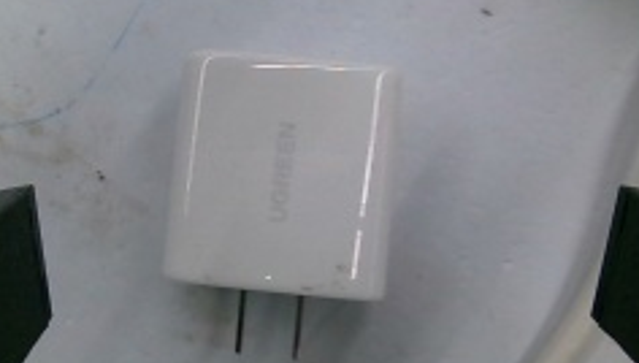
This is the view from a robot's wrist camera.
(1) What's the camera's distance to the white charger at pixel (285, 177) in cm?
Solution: 12.1
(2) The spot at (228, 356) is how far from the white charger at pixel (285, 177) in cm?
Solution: 5.2
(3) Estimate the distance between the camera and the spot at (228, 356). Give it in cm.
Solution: 14.4
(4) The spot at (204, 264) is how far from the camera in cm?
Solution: 12.0
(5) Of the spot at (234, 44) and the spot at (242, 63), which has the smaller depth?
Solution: spot at (242, 63)
